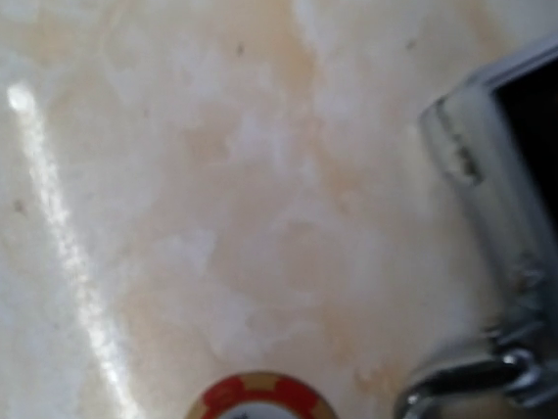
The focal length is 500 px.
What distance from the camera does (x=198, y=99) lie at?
120mm

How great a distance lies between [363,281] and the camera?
11.9 centimetres

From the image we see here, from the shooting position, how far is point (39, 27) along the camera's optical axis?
120 millimetres

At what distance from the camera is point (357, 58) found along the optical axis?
12.0cm

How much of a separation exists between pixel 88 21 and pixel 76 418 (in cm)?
10.3

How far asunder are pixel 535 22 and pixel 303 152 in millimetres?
72

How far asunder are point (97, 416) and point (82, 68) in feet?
0.292

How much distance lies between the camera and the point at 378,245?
0.391 feet

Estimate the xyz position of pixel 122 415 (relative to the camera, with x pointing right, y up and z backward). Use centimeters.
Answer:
(-3.9, -5.2, -11.8)

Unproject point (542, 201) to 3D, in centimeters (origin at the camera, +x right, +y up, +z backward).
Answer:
(4.9, 0.2, -8.6)

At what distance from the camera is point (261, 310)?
0.119 m

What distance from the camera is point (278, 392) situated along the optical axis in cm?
11.7

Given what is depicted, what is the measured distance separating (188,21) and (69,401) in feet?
0.334

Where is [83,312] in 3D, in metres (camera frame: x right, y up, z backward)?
(-0.049, -0.026, -0.118)

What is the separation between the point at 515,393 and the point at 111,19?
0.128m

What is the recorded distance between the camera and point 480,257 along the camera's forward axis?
0.391 feet

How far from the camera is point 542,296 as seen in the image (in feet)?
0.292

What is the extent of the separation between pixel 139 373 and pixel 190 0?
0.095 m
